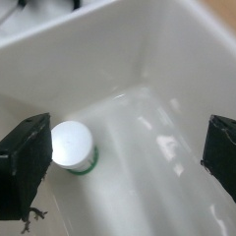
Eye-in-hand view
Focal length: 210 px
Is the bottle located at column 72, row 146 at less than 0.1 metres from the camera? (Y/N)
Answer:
N
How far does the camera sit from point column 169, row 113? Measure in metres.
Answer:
0.252
